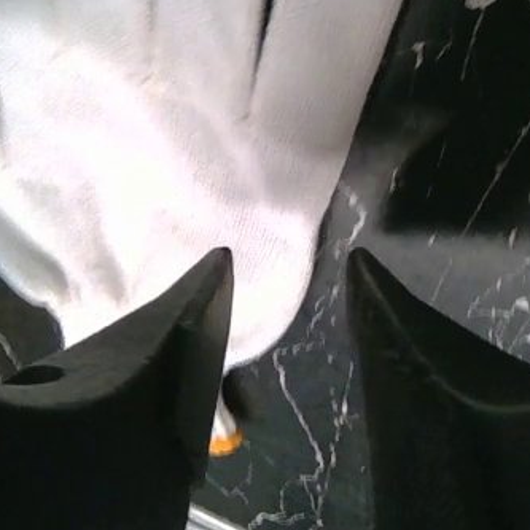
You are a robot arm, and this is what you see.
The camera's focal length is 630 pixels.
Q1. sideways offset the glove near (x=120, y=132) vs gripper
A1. Close to 45 mm left.

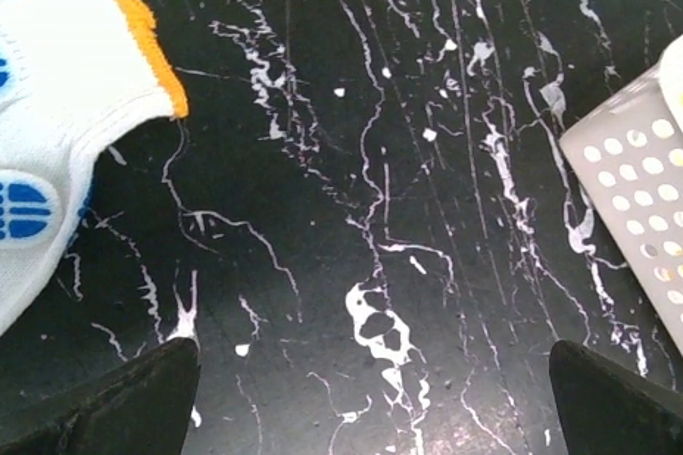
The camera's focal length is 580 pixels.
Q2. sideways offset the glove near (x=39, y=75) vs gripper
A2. Close to 127 mm left.

